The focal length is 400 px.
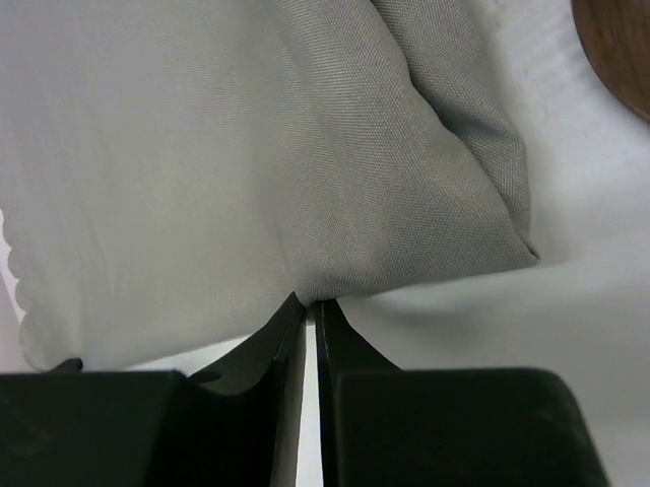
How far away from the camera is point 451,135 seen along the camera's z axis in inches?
4.47

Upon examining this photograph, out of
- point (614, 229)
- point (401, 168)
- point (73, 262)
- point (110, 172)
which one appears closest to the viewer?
point (614, 229)

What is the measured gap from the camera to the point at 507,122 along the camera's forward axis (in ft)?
0.344

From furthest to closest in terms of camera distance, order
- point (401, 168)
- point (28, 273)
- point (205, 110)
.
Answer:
point (28, 273)
point (205, 110)
point (401, 168)

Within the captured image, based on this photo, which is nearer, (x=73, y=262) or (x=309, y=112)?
(x=309, y=112)

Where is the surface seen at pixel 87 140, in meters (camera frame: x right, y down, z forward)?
(-0.161, -0.072, 0.268)

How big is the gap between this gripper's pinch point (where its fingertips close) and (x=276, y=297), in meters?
0.033

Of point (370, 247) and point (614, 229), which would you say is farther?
point (370, 247)

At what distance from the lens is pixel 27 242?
370 millimetres

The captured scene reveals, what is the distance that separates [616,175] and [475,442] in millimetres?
90

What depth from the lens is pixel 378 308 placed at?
0.486ft

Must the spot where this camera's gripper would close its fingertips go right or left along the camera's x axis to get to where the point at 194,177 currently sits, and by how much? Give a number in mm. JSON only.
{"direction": "left", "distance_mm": 62}

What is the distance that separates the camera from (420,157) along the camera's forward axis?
11.2cm

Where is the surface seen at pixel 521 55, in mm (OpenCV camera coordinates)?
(49, -48, 99)

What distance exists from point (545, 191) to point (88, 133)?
0.907ft

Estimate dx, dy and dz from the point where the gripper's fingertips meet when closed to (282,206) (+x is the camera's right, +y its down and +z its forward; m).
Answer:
(-0.012, -0.035, 0.007)

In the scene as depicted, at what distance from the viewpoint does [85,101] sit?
258mm

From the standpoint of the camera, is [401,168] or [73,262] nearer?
[401,168]

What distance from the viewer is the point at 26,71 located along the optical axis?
0.303 meters

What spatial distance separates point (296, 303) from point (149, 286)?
0.161m

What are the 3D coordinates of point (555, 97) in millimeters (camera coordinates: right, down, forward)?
(55, -36, 97)

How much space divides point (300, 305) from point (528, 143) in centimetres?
7.8

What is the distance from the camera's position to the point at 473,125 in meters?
0.110

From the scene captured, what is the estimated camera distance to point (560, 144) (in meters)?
0.098

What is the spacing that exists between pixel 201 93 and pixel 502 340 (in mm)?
164

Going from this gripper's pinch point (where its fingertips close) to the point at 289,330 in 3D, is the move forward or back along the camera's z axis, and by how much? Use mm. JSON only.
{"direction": "back", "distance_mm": 47}

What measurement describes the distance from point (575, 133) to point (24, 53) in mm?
369
